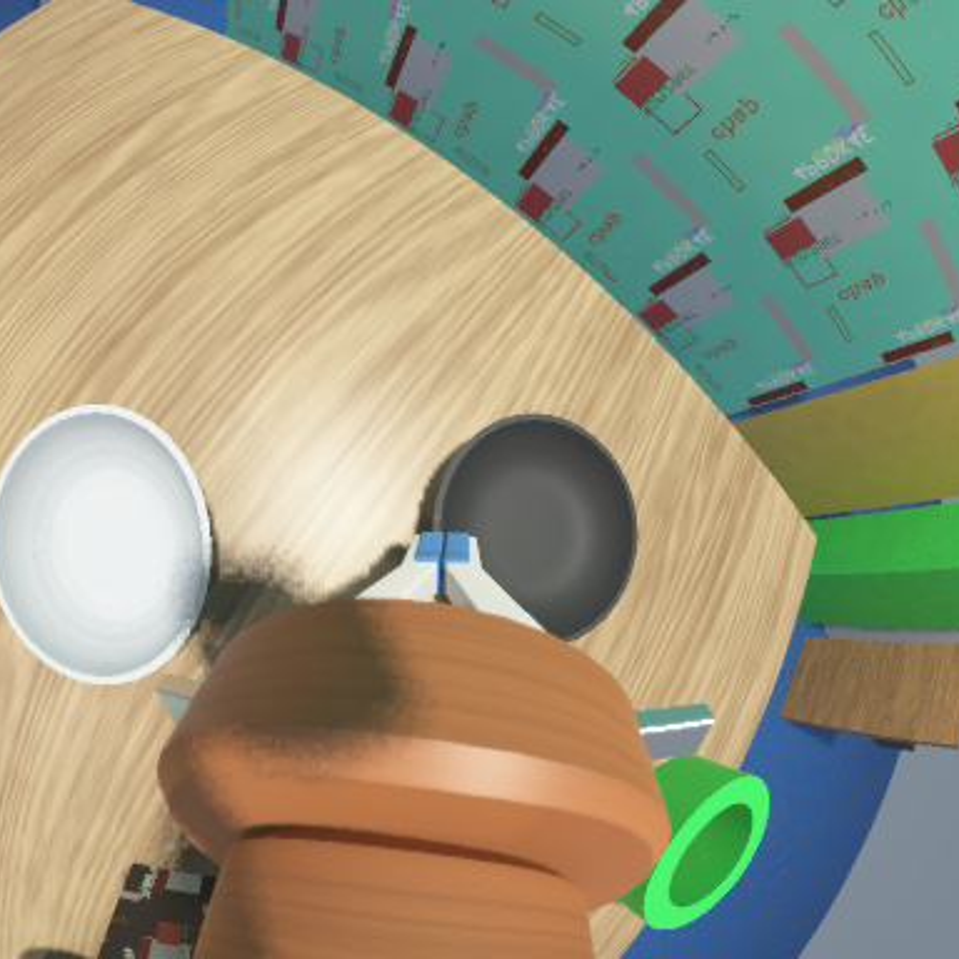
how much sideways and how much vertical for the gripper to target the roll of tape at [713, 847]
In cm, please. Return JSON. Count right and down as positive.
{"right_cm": 16.5, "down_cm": 23.1}
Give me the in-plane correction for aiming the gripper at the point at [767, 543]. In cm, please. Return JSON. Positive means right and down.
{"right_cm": 22.4, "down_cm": 7.3}
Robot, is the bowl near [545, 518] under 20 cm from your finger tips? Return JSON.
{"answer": true}
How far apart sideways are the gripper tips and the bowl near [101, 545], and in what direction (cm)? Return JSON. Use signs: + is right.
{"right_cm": -13.8}
